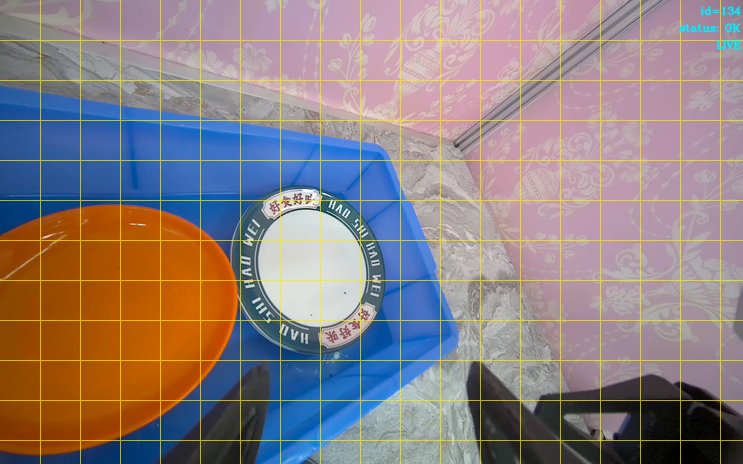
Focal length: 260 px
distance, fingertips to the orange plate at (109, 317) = 8.0 in
